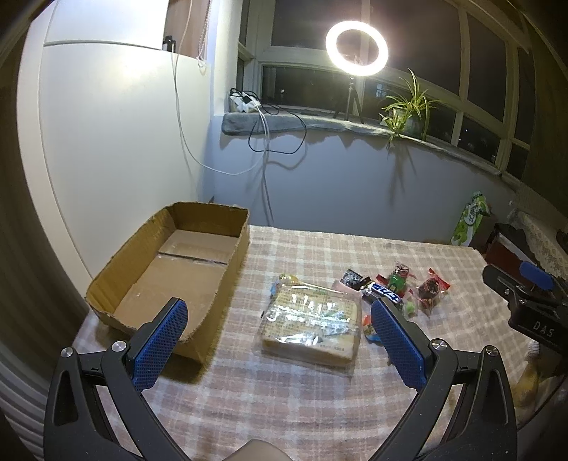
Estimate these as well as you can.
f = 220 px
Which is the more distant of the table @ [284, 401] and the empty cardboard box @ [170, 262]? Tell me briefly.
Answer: The empty cardboard box sits farther back.
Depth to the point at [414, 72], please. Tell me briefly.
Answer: 0.947 meters.
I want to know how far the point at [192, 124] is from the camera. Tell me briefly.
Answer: That's 0.519 meters.
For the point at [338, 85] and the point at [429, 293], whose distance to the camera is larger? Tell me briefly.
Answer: I think the point at [338, 85].
